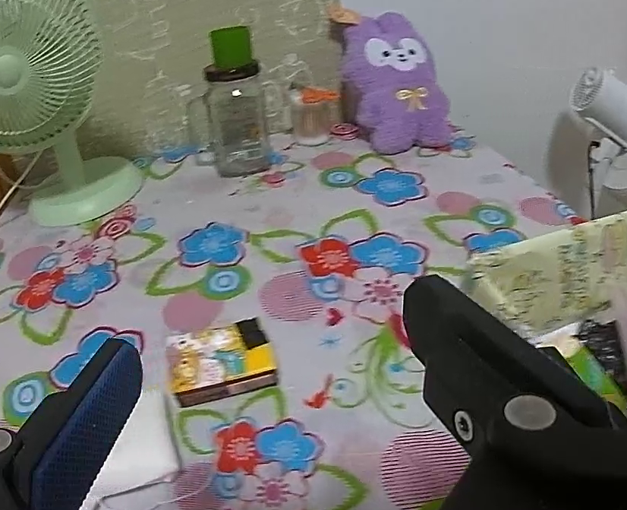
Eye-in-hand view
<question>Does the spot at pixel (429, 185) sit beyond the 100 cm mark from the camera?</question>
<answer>no</answer>
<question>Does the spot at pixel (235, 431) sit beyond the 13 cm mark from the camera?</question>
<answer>yes</answer>
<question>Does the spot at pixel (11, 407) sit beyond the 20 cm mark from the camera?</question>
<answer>yes</answer>
